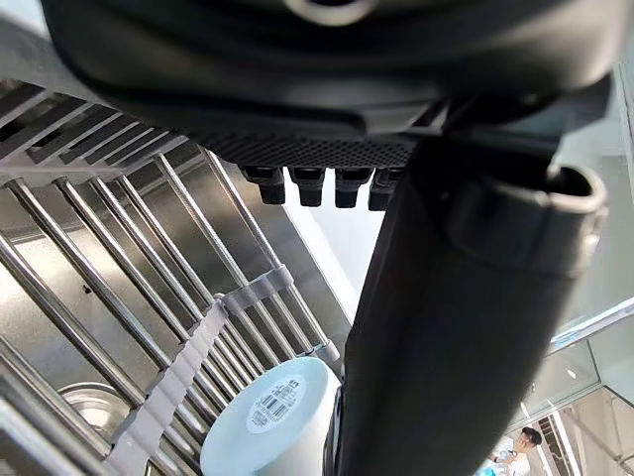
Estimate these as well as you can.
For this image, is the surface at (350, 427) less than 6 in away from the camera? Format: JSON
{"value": true}
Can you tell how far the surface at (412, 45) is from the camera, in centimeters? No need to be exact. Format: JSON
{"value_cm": 4}
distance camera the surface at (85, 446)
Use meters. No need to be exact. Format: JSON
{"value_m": 0.09}
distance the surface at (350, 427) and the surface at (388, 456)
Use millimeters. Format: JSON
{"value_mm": 11}
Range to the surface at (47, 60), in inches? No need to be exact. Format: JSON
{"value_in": 4}
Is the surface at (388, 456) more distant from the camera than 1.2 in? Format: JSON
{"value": true}
